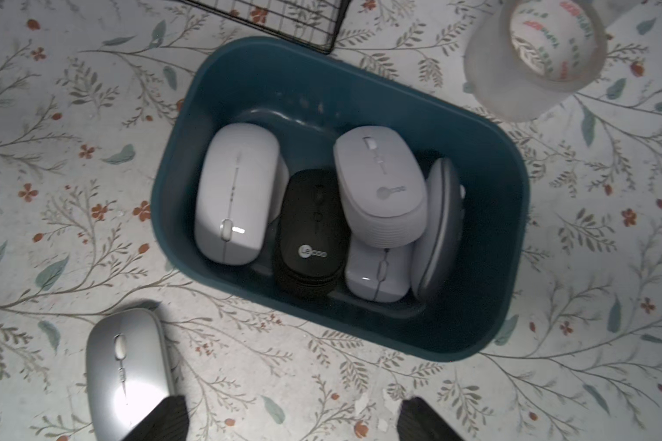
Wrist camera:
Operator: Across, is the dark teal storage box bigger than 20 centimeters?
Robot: nope
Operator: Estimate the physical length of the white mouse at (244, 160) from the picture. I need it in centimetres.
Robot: 10.6 centimeters
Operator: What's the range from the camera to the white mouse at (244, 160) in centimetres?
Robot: 22.2 centimeters
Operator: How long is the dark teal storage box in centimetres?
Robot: 24.4 centimeters
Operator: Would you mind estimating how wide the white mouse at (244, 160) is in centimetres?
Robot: 5.6 centimeters
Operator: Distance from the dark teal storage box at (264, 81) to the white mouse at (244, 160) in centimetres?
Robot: 6.2 centimeters
